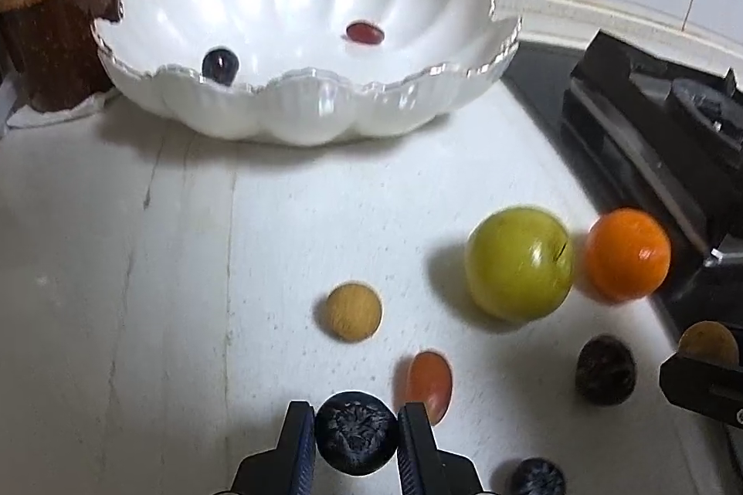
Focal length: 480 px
Prompt: Looking through the camera, which side of the dark round fruit located at x=354, y=426 does the dark berry located at x=538, y=483 not sit on, right or left?
Response: Left.

Prompt: Which way should the camera turn, left or right, for the dark berry located at x=538, y=483 to still be visible after whatever is at the centre of the current view has left the frame?
Response: Right.

